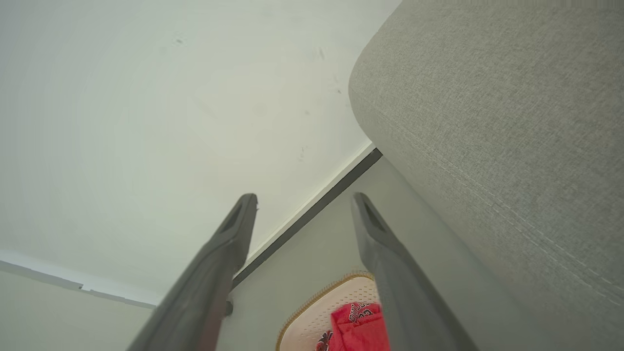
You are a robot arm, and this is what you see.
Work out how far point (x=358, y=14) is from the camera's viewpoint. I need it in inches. 19.7in.
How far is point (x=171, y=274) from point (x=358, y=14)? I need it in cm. 105.9cm.
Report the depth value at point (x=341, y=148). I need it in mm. 698mm.
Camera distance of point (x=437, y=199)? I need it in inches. 10.1in.
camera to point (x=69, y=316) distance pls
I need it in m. 0.761m.
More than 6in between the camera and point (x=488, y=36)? Yep.
